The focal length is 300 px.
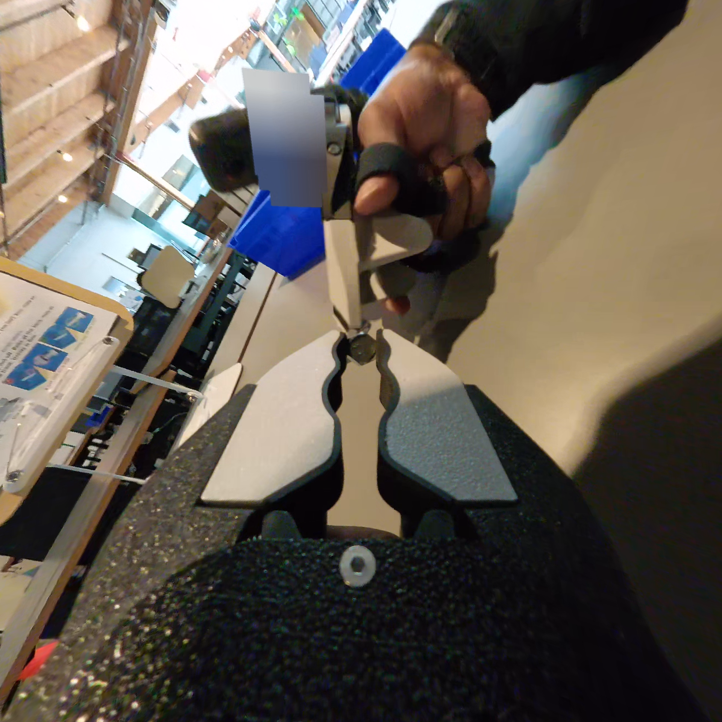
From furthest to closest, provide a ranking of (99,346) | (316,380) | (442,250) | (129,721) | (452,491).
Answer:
1. (99,346)
2. (442,250)
3. (316,380)
4. (452,491)
5. (129,721)

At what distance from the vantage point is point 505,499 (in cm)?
6.5

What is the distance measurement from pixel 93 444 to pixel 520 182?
4564mm

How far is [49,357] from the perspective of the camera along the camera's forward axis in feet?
1.347

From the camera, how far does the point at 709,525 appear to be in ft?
0.291

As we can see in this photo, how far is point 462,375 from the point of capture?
175mm

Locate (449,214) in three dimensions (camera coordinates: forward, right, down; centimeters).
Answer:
(19.8, 5.8, -9.6)

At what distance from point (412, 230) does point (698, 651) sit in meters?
0.182

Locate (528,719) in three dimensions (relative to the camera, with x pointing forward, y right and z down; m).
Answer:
(0.037, 0.020, 0.043)

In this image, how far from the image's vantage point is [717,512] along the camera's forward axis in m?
0.089

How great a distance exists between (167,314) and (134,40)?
17.953ft

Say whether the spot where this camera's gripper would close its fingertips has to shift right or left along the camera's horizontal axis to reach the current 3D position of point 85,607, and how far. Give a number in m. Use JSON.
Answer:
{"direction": "left", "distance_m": 0.043}

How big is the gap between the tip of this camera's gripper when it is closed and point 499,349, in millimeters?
79

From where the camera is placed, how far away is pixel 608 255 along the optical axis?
14.7cm

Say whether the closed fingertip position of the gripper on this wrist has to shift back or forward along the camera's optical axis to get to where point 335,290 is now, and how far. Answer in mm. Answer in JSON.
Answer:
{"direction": "forward", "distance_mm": 18}

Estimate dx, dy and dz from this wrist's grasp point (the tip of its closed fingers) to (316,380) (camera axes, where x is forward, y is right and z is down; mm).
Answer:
(-47, -14, 16)

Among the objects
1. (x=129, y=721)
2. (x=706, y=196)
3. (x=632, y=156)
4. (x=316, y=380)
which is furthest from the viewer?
(x=632, y=156)

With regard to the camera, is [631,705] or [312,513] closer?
[631,705]

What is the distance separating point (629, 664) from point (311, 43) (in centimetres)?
713.2

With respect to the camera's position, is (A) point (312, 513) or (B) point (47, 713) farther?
(A) point (312, 513)

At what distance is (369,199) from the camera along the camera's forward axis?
0.152m

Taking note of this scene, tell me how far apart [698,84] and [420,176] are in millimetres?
143

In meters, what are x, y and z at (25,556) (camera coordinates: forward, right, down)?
(1.781, -1.973, 1.151)

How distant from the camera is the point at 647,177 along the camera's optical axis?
5.98 inches

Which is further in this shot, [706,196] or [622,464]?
[706,196]

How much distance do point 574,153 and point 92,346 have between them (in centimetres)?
59.1

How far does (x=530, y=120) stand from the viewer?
0.244 m
